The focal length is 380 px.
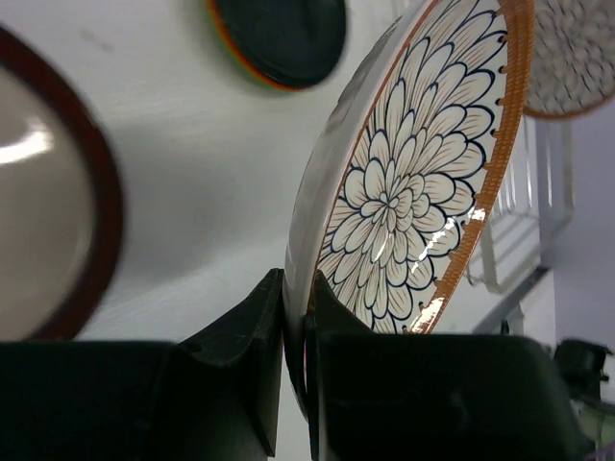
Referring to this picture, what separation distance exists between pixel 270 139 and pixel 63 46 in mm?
162

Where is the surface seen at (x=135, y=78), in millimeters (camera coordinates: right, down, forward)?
(-122, -110, 260)

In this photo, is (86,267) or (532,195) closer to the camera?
(86,267)

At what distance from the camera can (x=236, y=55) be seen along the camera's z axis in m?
0.282

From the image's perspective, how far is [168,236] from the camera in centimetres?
28.5

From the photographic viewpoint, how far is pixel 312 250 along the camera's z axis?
4.02 inches

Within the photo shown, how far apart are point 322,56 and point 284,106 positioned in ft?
0.186

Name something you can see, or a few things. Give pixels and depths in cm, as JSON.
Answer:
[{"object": "brown-rimmed plate", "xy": [58, 192], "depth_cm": 21.7}]

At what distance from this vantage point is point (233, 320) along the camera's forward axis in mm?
92

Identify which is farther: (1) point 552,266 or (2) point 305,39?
(1) point 552,266

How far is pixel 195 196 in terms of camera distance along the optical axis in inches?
11.67

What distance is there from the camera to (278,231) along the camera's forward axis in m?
0.353

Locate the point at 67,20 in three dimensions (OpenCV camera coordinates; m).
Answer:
(-0.151, -0.134, 0.231)

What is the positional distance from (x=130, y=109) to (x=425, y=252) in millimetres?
221

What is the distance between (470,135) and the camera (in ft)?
0.690

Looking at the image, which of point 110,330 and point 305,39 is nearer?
point 110,330

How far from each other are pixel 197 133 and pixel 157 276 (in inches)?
4.49

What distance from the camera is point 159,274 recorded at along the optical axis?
0.282 m
